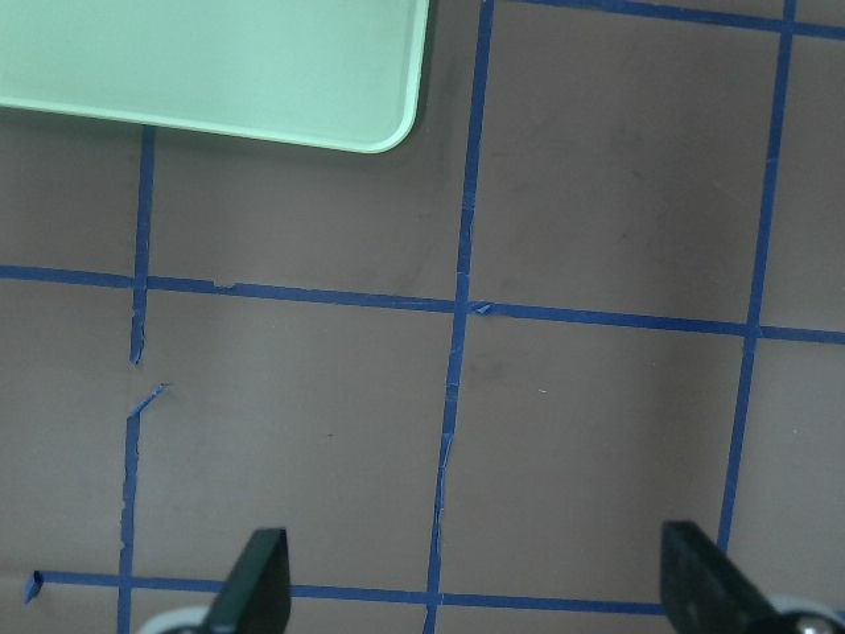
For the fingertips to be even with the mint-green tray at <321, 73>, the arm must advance 31.4 centimeters.
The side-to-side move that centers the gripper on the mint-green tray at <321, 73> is 9.1 centimeters to the left.
